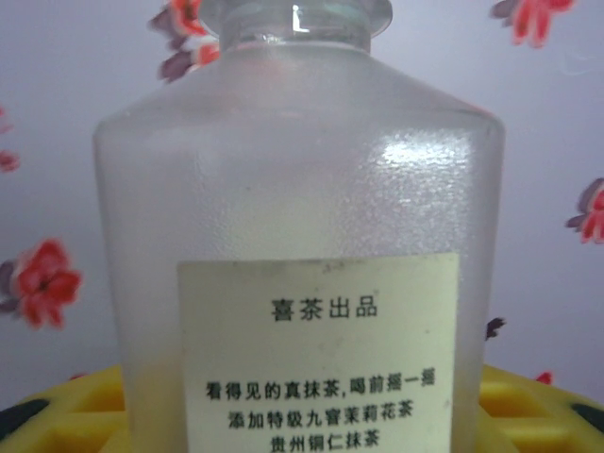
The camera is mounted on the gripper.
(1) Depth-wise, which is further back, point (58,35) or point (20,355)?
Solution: Looks like point (20,355).
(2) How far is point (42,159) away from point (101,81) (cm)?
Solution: Looks like 10.1 cm.
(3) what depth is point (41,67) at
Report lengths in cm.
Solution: Somewhere near 33.8 cm.
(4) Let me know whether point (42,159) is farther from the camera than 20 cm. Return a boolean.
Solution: true
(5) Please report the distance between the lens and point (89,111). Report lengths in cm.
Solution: Around 35.8 cm.
